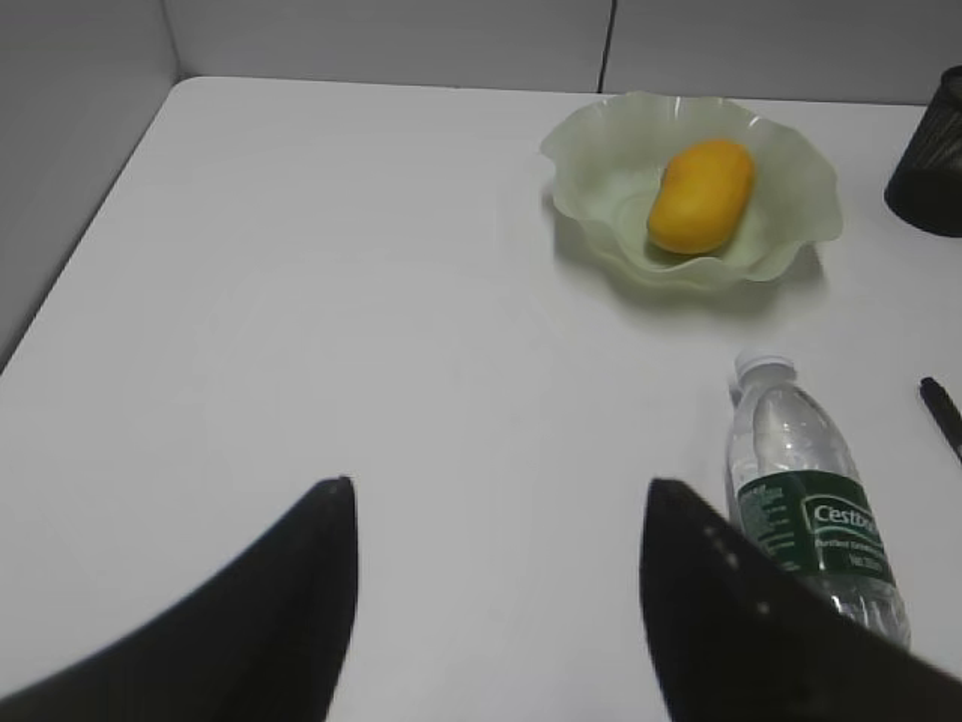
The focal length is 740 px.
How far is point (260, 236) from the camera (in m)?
0.539
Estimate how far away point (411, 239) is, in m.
0.544
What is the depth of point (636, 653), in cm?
34.5
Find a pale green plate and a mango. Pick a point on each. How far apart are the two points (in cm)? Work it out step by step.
Pale green plate: pixel (603, 164), depth ≈ 59.0 cm
Mango: pixel (701, 196), depth ≈ 51.4 cm
Difference in the image plane ≈ 6.8 cm
Depth difference = 59.0 - 51.4 = 7.6 cm
Total distance = √(difference in the image plane² + depth difference²) = √(6.8² + 7.6²) = 10.2 cm
